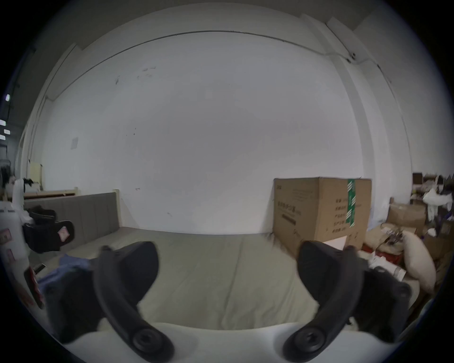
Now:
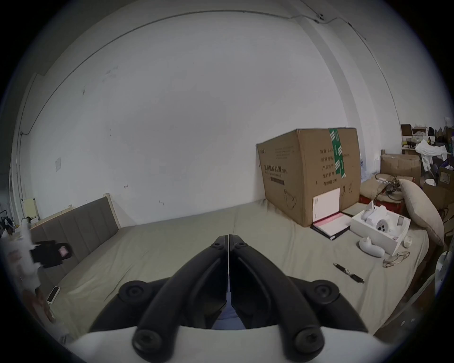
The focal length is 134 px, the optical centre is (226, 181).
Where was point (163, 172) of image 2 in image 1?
[178, 186]
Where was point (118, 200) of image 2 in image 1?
[125, 200]
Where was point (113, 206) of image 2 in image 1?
[120, 203]
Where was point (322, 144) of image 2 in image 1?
[339, 193]
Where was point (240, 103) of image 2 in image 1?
[267, 136]
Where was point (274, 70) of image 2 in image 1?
[304, 107]
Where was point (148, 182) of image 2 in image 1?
[161, 191]
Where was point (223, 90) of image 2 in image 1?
[253, 119]
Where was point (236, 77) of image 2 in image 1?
[267, 108]
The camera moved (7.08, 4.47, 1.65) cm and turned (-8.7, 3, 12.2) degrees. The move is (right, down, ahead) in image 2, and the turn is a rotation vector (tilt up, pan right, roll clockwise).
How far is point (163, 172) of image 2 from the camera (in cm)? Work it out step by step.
Same point in image 1: (178, 186)
Lens distortion: too large to triangulate
Depth ≈ 107.2 cm
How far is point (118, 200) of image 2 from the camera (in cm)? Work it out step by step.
Same point in image 1: (125, 200)
Lens distortion: too large to triangulate
Depth ≈ 105.3 cm
